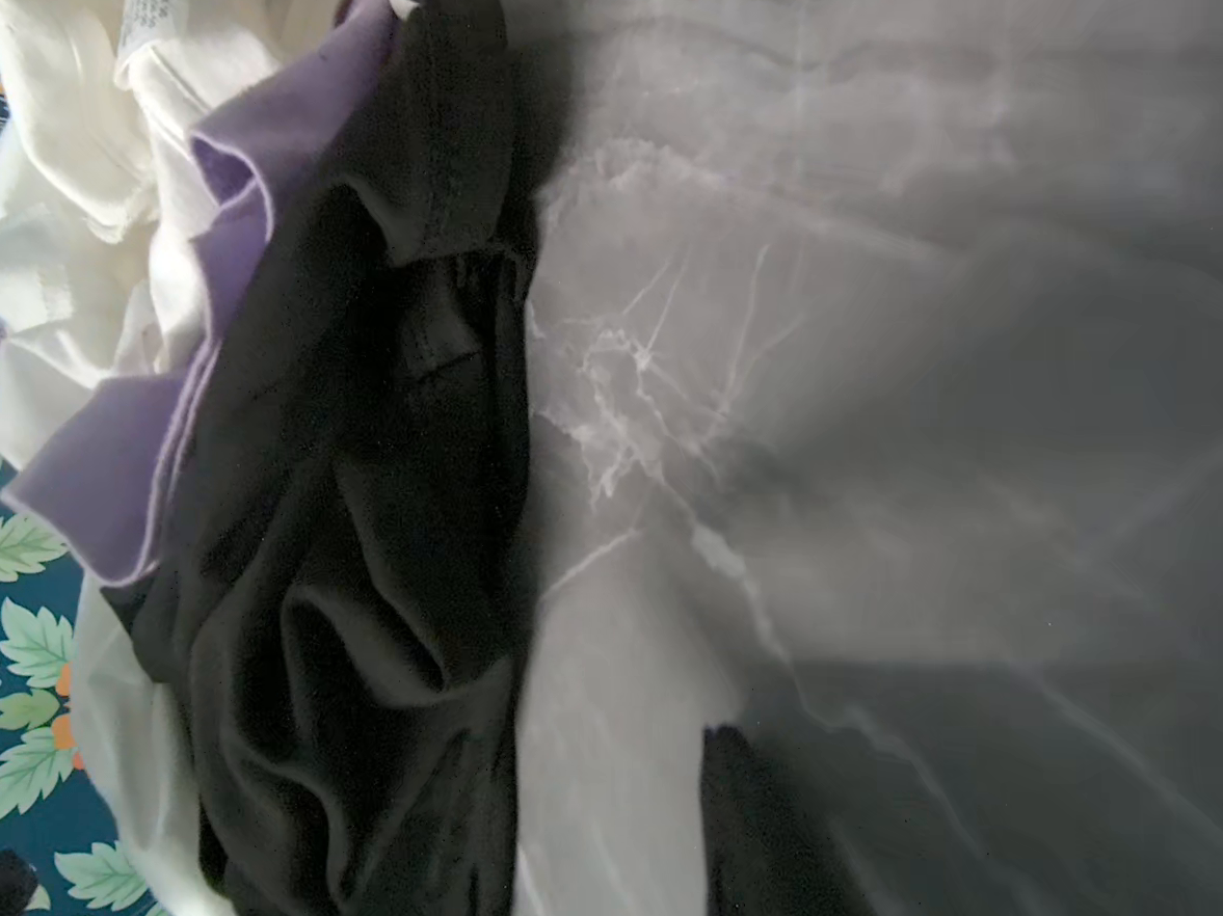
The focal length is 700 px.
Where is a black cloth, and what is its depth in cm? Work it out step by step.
Location: (326, 616)
Opposite edges: (174, 497), (522, 502)
Size in the image = sqrt((522 - 174)^2 + (502 - 497)^2) = 348 px
Physical size: about 6.7 cm
Depth = focal length * physical size / size in the image = 700 * 6.7 / 348 = 13.5 cm
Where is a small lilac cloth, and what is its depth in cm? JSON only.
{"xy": [90, 486], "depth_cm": 13.5}
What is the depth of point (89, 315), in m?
0.175
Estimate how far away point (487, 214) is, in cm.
13.5
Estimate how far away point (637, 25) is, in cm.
13.1
